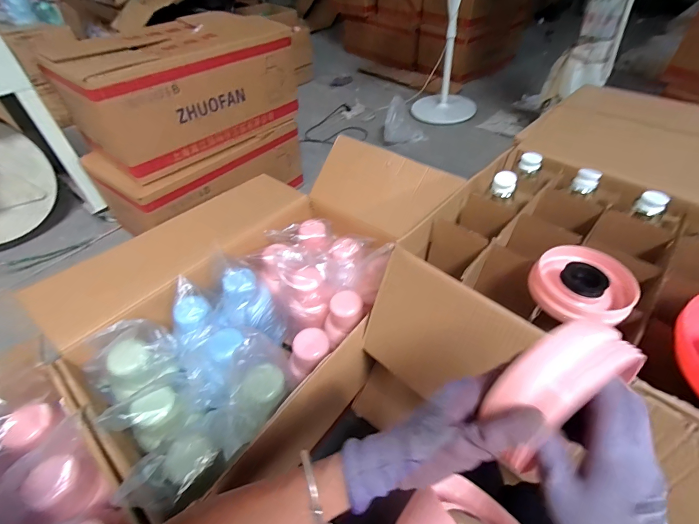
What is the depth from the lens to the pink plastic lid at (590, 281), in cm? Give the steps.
Edge pixels: (527, 285), (639, 285)
Physical size parallel to the image plane ≈ 16.7 cm
Apparent size = 639 - 527 = 112 px
Focal length ≈ 340 px
Distance = focal length · physical size / apparent size = 340 · 16.7 / 112 = 50.7 cm
